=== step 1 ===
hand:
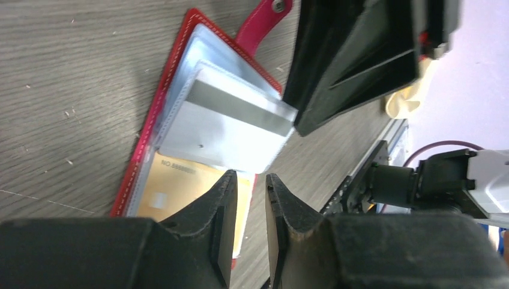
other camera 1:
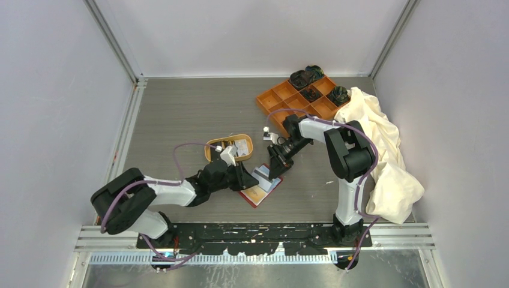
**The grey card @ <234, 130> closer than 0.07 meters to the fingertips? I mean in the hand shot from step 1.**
yes

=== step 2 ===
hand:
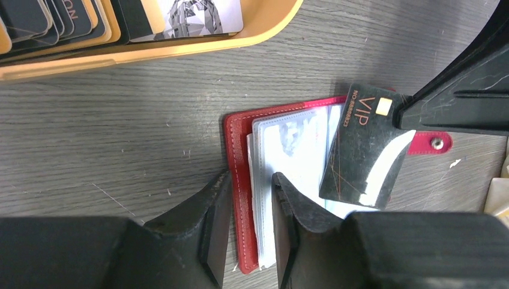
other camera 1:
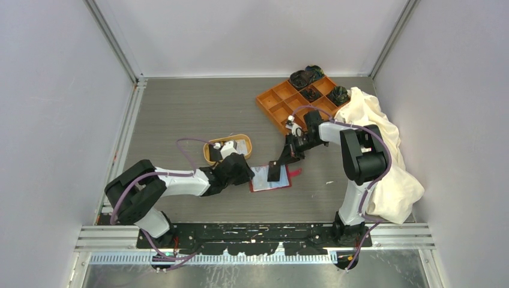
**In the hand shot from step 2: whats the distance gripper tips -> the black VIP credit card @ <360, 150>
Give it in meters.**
About 0.085 meters.

